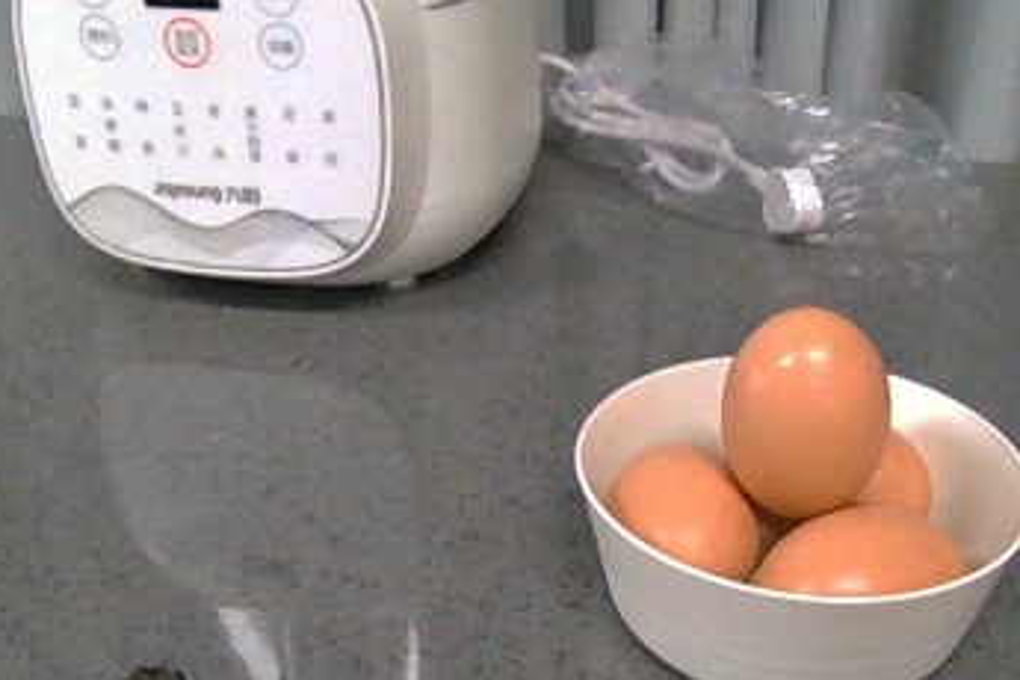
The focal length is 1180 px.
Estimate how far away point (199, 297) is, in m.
0.51
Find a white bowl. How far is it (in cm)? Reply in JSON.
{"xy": [796, 651], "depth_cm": 27.4}
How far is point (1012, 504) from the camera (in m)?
0.30
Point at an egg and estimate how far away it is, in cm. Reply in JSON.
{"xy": [808, 391], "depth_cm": 28.9}
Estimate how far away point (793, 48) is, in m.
0.67
